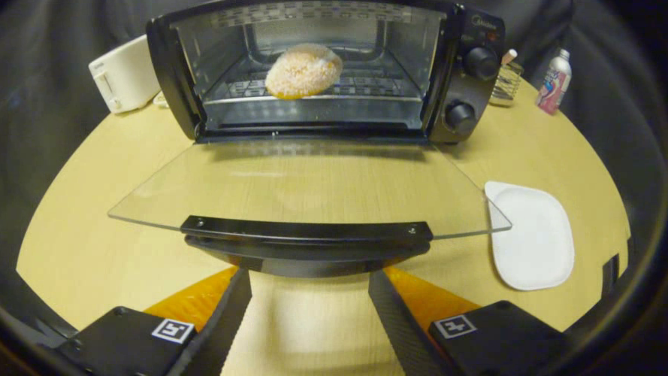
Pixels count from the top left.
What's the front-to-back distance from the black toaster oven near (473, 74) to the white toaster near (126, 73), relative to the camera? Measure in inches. 4.2 inches
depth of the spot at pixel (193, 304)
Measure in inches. 3.4 inches
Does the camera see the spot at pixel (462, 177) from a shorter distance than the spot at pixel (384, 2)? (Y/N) N
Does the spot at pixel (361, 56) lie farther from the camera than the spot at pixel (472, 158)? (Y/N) Y
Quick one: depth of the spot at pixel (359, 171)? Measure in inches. 10.4 inches
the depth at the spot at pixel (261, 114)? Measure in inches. 9.9 inches
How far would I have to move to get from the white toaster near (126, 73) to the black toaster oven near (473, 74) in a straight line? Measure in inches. 21.4 inches
